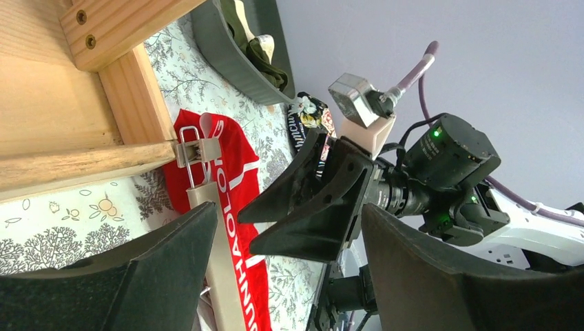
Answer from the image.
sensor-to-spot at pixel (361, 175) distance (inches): 9.5
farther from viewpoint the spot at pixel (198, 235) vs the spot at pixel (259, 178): spot at pixel (259, 178)
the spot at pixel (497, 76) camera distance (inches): 26.2
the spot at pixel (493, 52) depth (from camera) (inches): 25.7
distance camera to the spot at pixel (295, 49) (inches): 29.7
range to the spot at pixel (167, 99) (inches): 13.6
